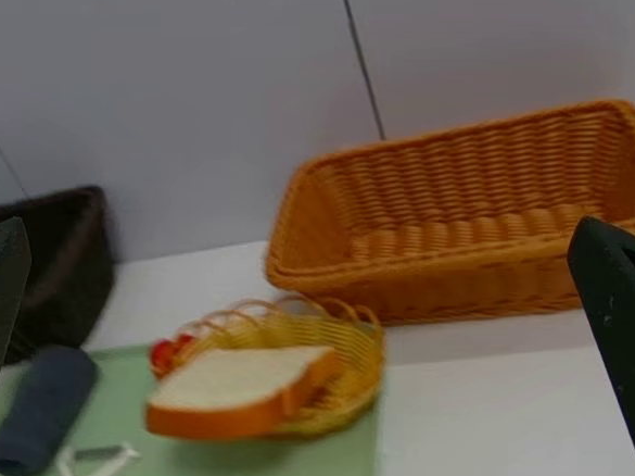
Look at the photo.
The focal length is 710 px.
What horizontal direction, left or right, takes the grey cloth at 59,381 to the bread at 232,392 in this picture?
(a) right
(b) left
a
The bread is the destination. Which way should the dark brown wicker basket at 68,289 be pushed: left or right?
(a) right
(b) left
a
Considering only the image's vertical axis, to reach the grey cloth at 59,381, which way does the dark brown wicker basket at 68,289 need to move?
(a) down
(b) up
a
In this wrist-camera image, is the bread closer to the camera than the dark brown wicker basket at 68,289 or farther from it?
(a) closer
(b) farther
a
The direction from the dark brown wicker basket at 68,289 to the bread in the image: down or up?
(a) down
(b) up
a
